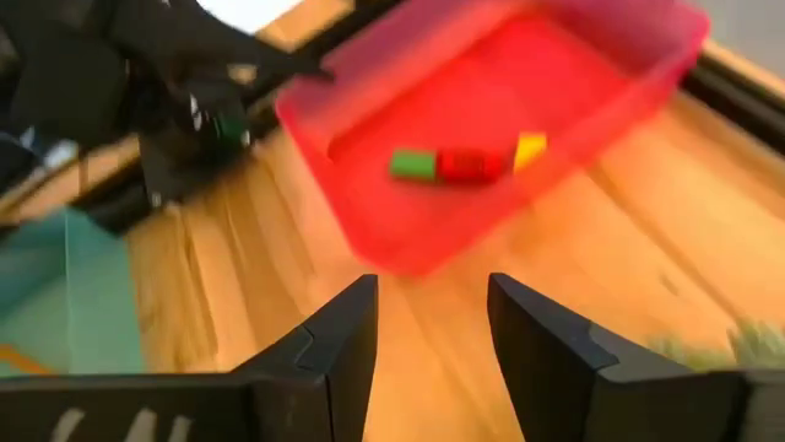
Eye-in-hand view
In the left-right direction, how far is the yellowish eraser at 532,141 from the fingers? Answer in cm.
Right by 8.8 cm
How deep is the yellowish eraser at 532,141 relative to the fingertips, in the gripper's pointing direction? Answer in cm.
Around 20.5 cm
